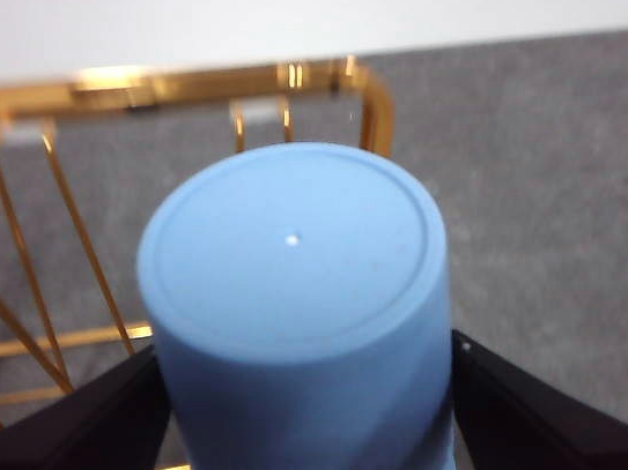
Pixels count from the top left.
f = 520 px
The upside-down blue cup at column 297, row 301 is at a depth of 8.5 centimeters.
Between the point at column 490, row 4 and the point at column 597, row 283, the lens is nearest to the point at column 597, row 283.
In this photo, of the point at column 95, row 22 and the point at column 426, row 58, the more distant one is the point at column 426, row 58.
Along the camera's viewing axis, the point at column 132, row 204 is 41.2 centimeters out.
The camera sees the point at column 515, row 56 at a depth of 63.1 centimeters.
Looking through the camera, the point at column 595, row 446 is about 7.9 centimeters away.
